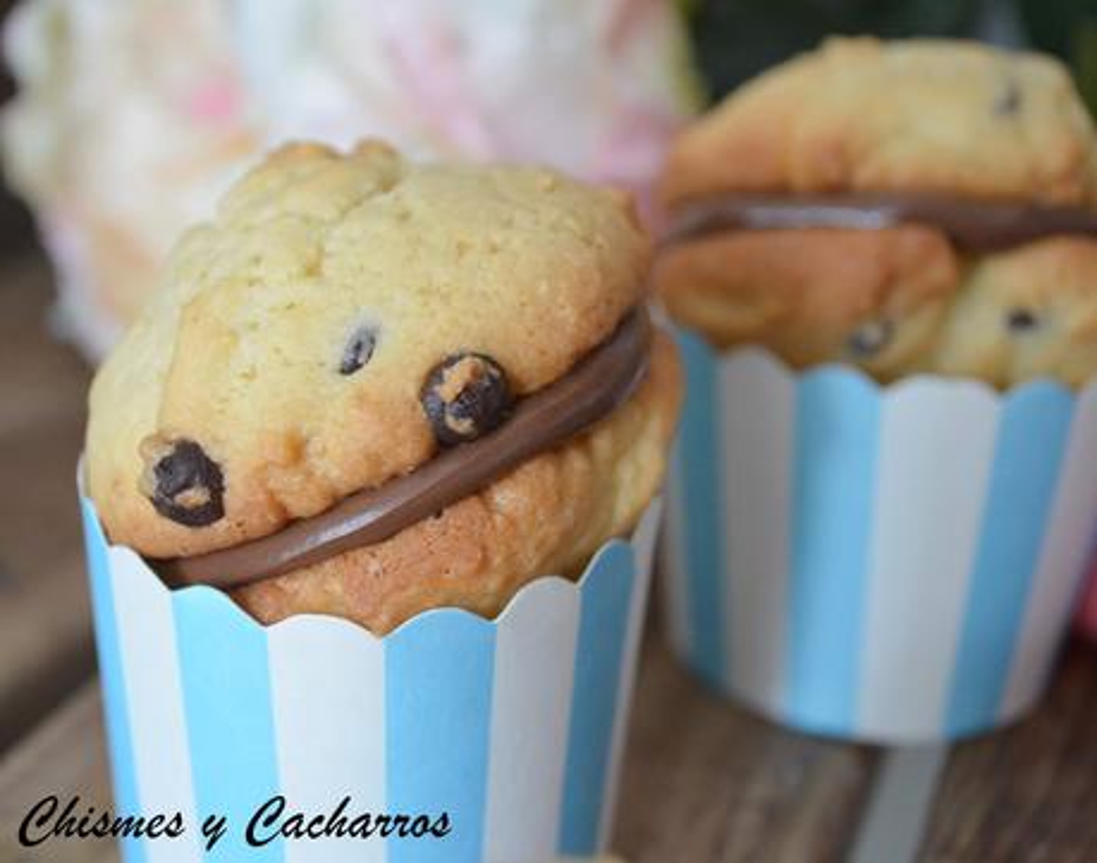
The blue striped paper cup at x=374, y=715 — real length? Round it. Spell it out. six centimetres
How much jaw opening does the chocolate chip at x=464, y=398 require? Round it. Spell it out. one centimetre
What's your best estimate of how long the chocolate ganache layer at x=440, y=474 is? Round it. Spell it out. six centimetres
